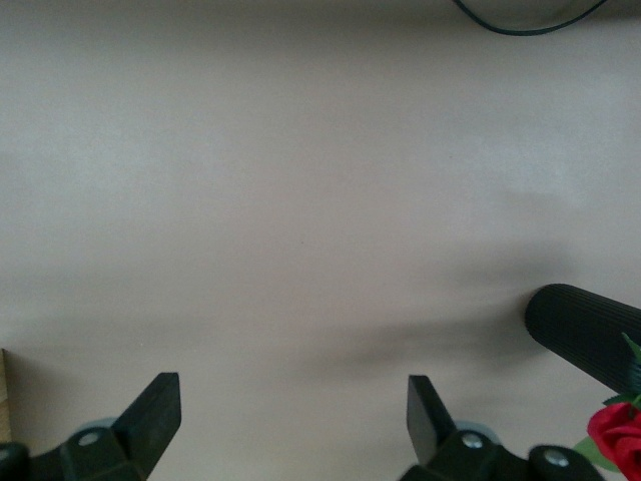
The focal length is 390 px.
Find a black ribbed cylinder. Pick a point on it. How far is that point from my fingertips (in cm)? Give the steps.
Where the fingertips would meet: pixel (297, 383), depth ≈ 16.4 cm
Black ribbed cylinder: pixel (579, 325), depth ≈ 44.6 cm
Forward = object depth − fingertip depth = 44.6 − 16.4 = 28.2 cm
Right of the fingertips ≈ 30.9 cm
Down from the fingertips ≈ 3.7 cm
Straight-line distance = √(forward² + right² + down²) = √(28.2² + 30.9² + 3.7²) = 42.0 cm
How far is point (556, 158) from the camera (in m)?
0.540
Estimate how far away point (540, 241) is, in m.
0.553
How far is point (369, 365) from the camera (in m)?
0.566
